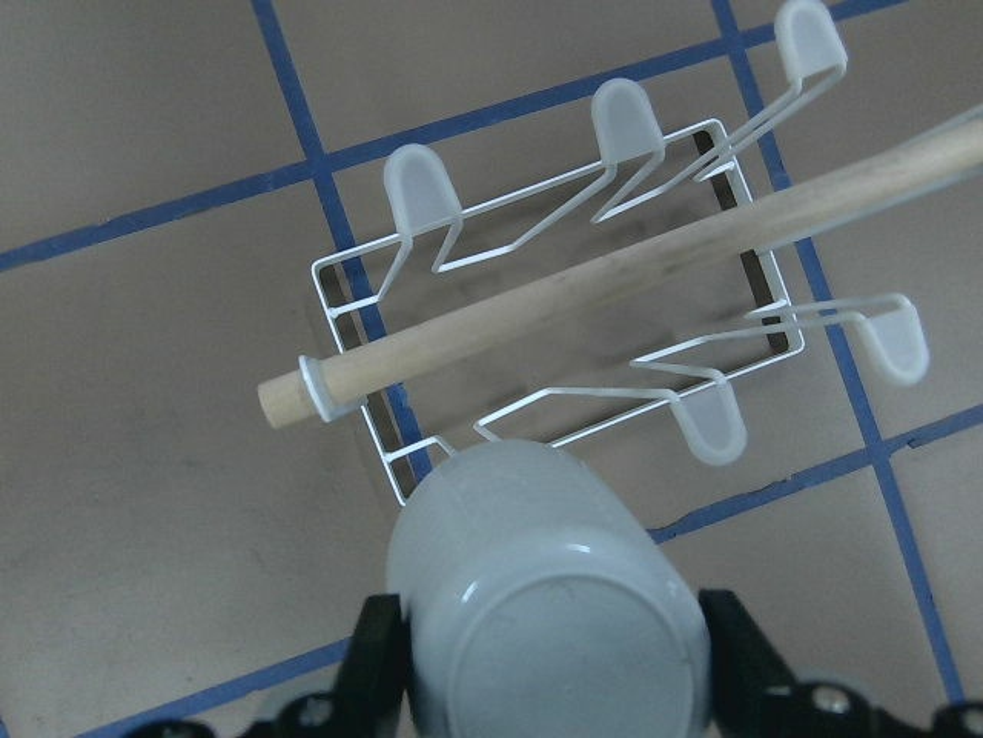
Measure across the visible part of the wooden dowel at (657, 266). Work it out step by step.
True size ≈ 1.2 cm
Endpoints: (648, 240), (663, 281)
Apparent size = √((663 - 648)² + (281 - 240)²) = 44 px
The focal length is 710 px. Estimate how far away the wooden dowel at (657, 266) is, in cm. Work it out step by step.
Depth = focal length · true size / apparent size = 710 · 1.2 / 44 = 19.4 cm
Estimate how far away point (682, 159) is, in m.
0.387
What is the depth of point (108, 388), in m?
0.355
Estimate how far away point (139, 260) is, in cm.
35.8
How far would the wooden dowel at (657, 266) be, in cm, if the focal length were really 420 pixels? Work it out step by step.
Depth = focal length · true size / apparent size = 420 · 1.2 / 44 = 11.5 cm
